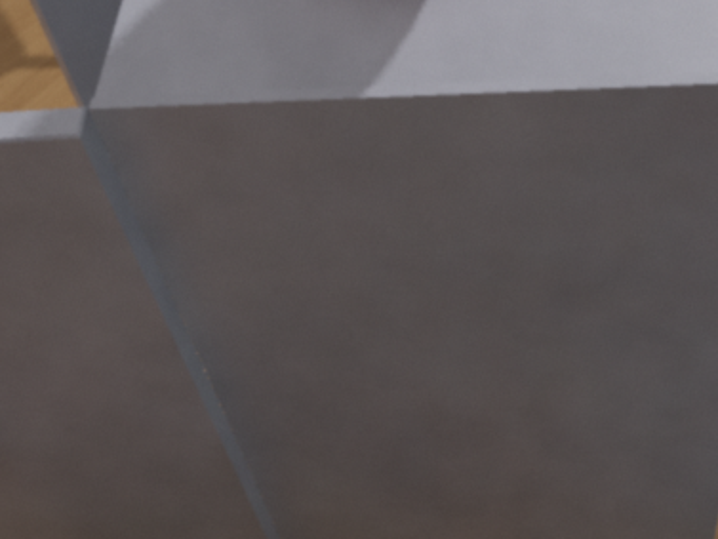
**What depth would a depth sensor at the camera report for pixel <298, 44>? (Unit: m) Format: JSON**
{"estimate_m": 0.409}

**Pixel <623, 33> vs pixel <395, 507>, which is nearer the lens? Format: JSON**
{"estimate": "pixel <623, 33>"}

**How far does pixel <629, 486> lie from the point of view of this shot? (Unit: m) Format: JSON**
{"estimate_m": 0.582}

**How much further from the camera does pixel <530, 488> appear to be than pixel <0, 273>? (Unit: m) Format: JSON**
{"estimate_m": 0.134}

